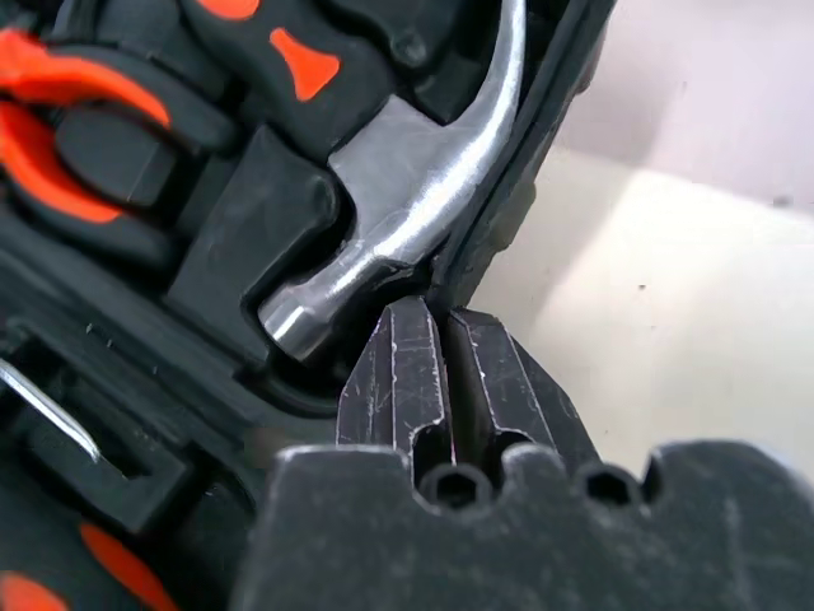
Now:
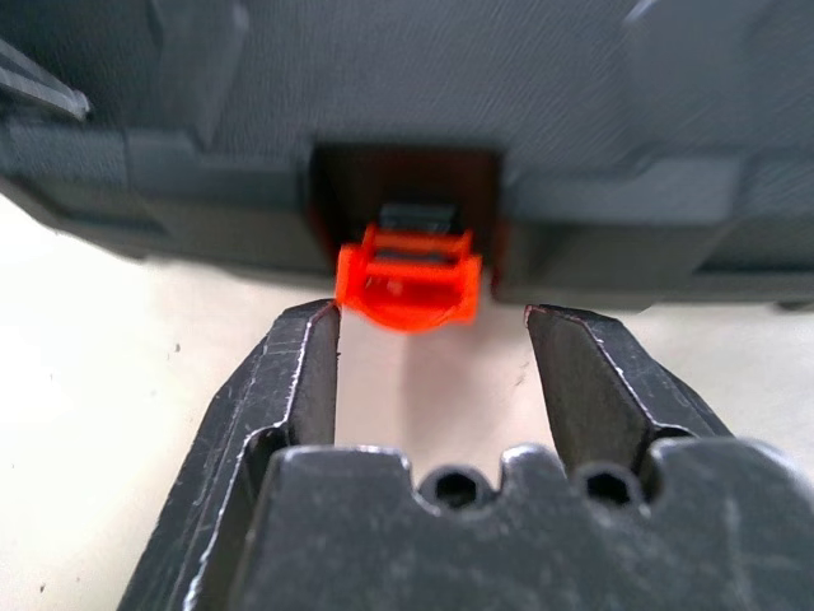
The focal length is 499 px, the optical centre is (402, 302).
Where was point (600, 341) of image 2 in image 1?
on the gripper
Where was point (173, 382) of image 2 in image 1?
out of view
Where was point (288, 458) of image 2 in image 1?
on the gripper
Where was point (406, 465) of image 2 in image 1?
on the gripper
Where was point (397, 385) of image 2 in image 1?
out of view
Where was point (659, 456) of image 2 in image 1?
on the gripper
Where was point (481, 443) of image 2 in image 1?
out of view
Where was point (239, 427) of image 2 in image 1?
on the gripper
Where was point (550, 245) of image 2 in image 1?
moved
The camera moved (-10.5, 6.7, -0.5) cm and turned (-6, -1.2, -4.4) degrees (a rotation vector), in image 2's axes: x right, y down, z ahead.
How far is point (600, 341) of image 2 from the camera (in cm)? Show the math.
Same point in image 1: it moves with the camera, so can't triangulate
Depth by eye ≈ 8.1 cm
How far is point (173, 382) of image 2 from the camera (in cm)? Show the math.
Same point in image 1: out of view, so can't triangulate
Depth by eye ≈ 14.3 cm
